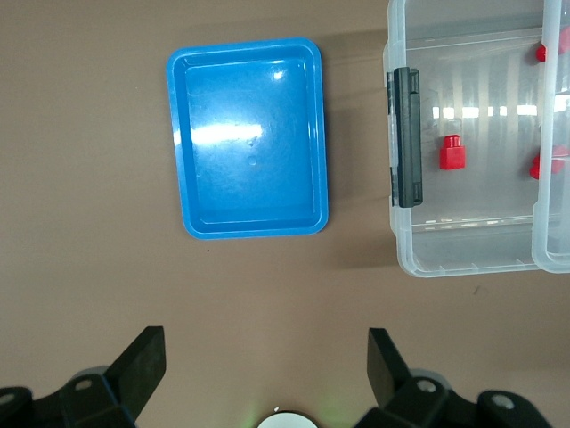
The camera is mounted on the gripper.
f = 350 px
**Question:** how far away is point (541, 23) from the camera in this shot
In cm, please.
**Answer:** About 56.4 cm

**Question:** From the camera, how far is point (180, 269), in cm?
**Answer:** About 67.9 cm

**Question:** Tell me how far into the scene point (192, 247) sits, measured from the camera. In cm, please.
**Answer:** About 66.9 cm

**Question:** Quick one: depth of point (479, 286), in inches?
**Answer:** About 25.8 in

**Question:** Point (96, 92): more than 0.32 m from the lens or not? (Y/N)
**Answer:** Y

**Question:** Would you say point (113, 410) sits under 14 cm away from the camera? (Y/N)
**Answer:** Y

